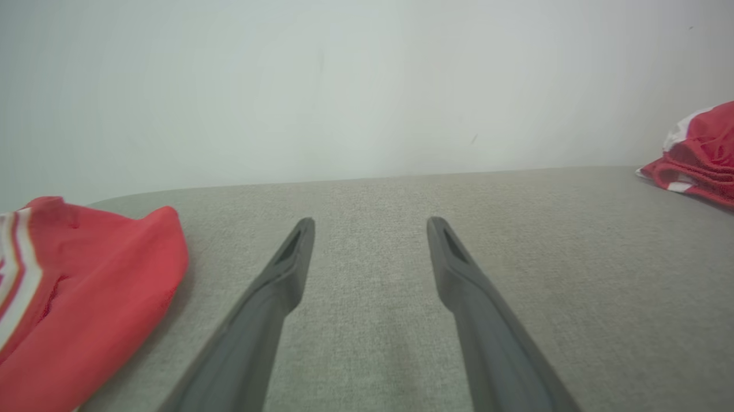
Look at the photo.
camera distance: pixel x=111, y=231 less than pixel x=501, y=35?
yes
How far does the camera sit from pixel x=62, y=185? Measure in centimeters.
~49.5 cm
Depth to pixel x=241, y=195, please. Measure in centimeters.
~33.3 cm
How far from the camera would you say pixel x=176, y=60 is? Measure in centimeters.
~42.8 cm
